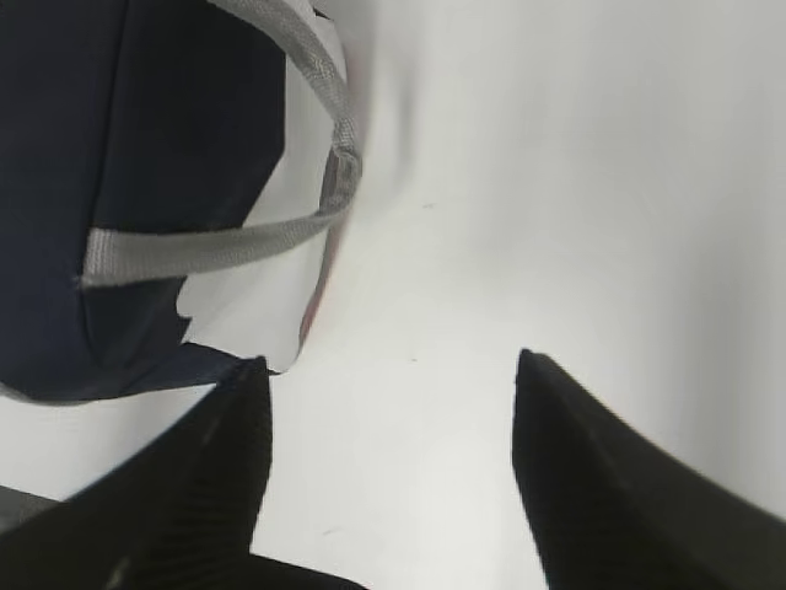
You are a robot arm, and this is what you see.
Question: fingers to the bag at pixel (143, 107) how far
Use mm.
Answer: 138 mm

